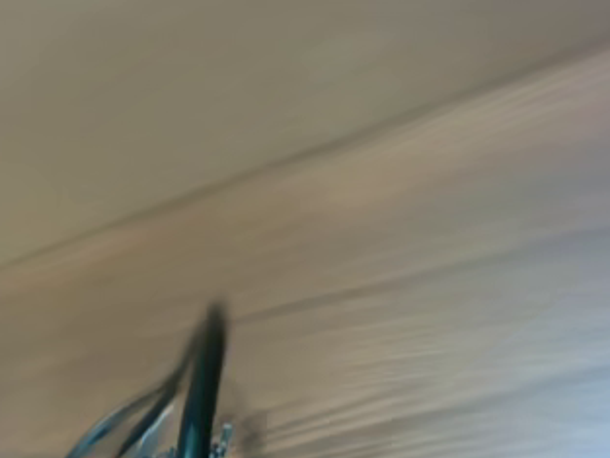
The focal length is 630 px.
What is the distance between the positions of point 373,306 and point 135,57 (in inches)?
11.96

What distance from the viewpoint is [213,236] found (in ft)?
2.318

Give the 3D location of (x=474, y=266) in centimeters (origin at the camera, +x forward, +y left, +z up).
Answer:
(54.1, -13.4, -3.1)

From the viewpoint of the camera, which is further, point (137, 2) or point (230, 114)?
point (230, 114)

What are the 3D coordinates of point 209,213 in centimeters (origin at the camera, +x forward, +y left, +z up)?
(72.6, 11.2, 1.8)

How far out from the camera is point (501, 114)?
591 mm

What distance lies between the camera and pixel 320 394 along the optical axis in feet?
1.829

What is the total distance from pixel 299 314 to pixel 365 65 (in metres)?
0.232

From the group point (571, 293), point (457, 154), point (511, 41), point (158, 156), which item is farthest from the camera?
point (158, 156)

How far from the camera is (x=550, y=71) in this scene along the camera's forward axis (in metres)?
0.581

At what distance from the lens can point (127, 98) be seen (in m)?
0.594

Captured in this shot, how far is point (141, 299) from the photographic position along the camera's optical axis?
72.3cm

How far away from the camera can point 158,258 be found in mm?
737

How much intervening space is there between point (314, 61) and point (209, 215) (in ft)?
0.778

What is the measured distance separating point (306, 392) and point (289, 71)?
0.937 feet

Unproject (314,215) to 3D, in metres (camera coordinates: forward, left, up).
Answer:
(0.646, -0.007, 0.013)

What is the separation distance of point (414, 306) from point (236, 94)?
249 mm

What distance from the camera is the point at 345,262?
1.978 ft

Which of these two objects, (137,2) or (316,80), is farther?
(316,80)

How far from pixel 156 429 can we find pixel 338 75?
1.275 ft

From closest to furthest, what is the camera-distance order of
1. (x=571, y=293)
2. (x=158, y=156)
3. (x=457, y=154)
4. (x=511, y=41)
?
1. (x=571, y=293)
2. (x=511, y=41)
3. (x=457, y=154)
4. (x=158, y=156)

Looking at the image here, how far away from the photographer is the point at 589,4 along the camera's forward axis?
0.525 m

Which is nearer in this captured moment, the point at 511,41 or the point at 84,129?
the point at 511,41
